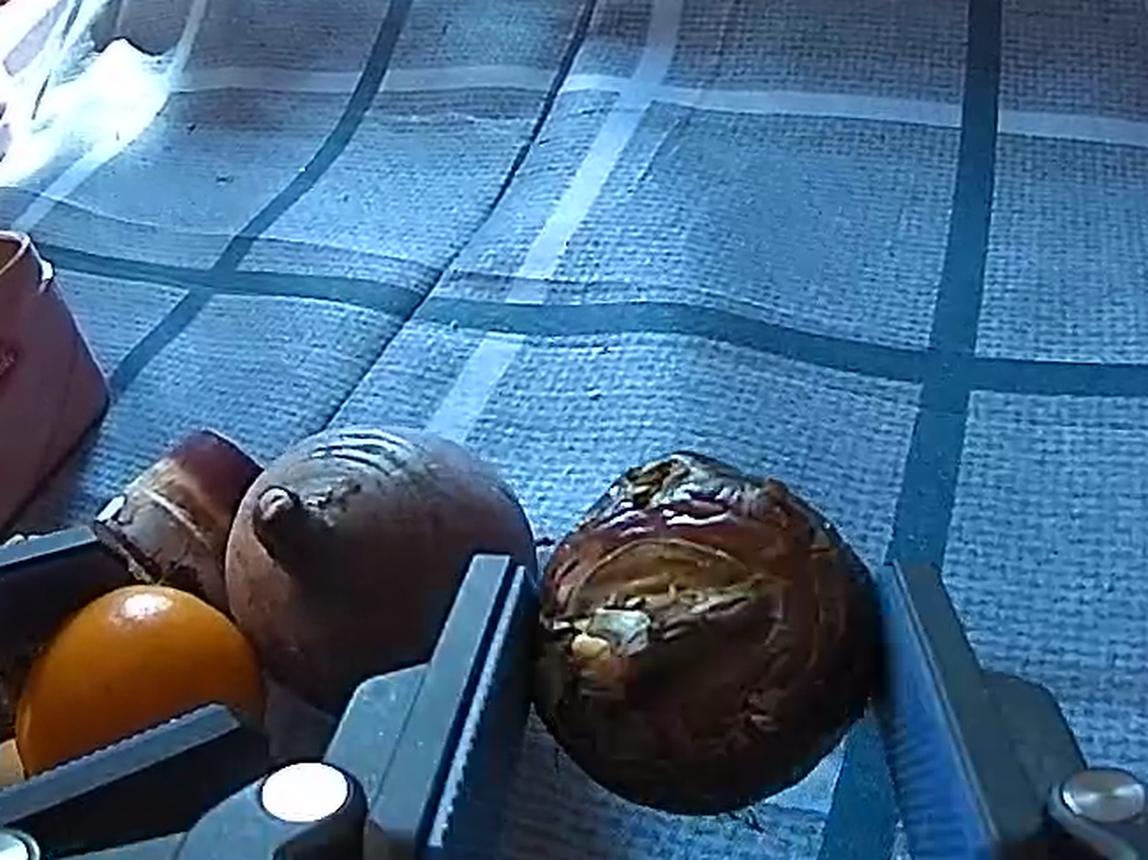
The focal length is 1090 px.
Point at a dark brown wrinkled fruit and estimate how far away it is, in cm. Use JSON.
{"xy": [704, 631], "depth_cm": 10.2}
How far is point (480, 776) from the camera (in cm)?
8.7
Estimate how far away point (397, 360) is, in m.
0.25
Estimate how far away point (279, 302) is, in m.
0.28
